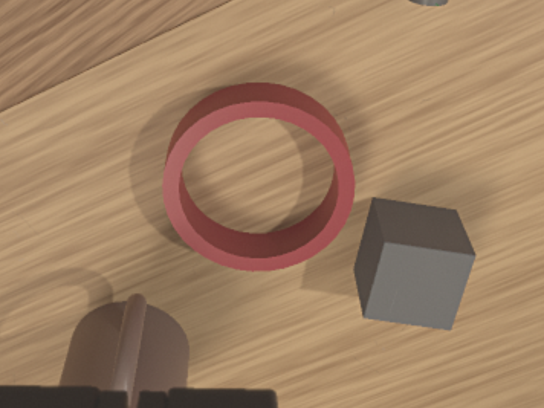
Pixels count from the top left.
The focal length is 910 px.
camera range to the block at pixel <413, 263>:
430 mm
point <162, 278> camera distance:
483 mm
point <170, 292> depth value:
487 mm
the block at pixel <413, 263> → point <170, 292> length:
135 mm
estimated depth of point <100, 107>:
434 mm
